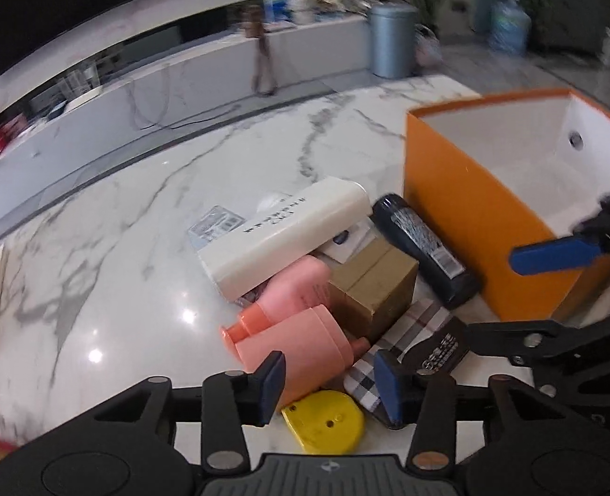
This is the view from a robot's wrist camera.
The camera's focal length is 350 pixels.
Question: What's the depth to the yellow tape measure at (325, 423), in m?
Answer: 0.220 meters

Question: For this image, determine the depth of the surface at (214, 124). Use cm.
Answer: 151.3 centimeters

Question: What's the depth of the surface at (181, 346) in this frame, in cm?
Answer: 30.1 centimeters

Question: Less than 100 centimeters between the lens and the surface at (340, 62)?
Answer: no

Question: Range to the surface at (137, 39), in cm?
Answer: 144.1 centimeters

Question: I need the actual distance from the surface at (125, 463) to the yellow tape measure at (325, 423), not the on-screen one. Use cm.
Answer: 19.2 centimeters

